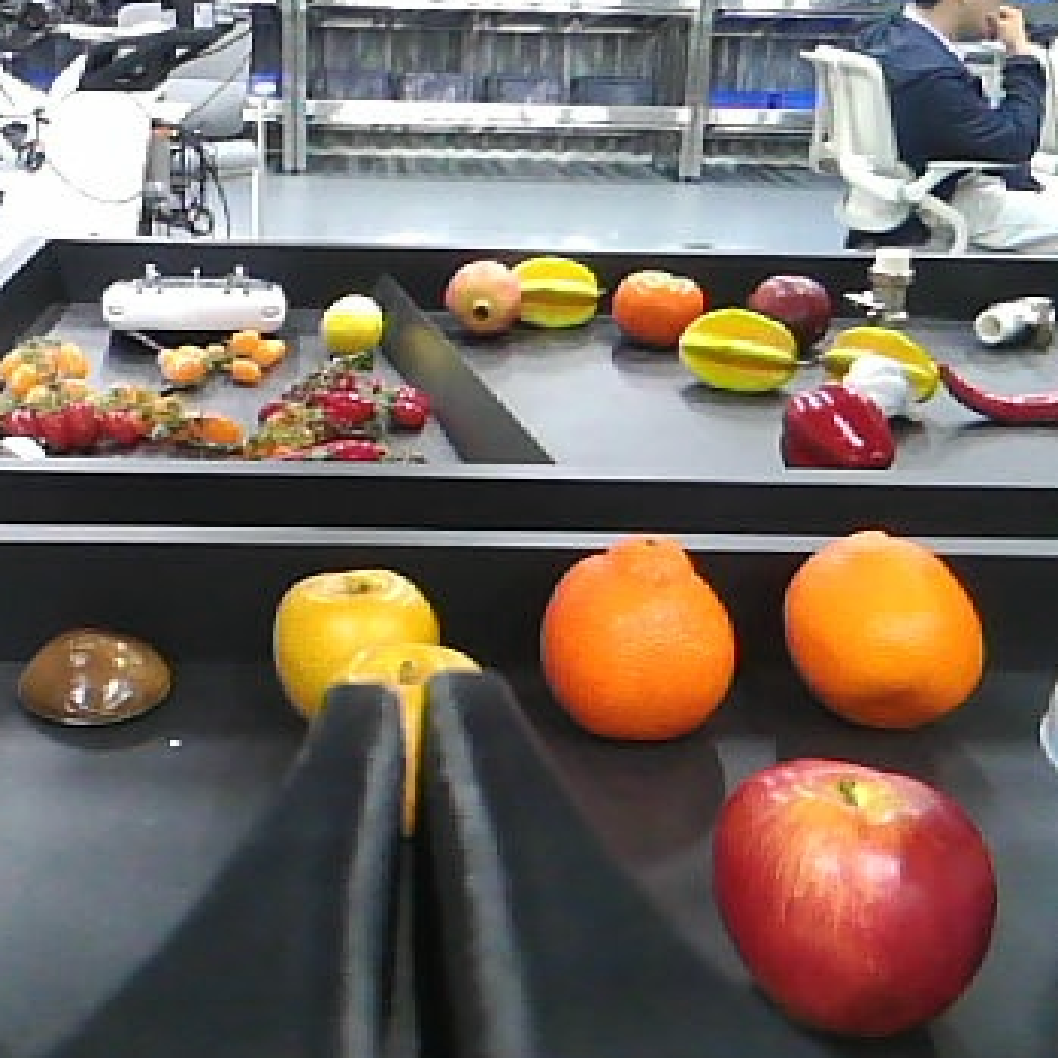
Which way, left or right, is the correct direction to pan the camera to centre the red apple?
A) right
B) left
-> A
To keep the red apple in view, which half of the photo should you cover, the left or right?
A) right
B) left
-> B
